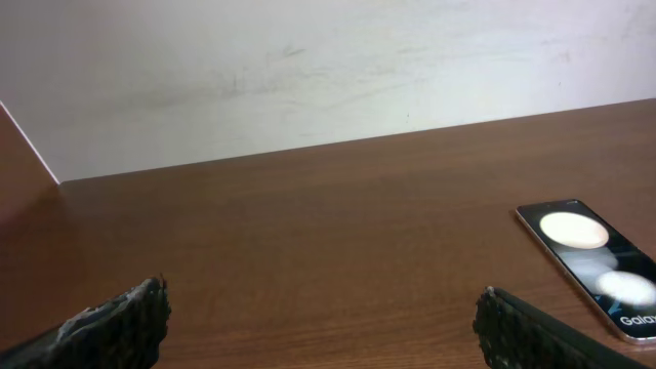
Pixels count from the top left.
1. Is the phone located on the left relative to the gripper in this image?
No.
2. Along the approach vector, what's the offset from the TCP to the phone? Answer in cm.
15.3
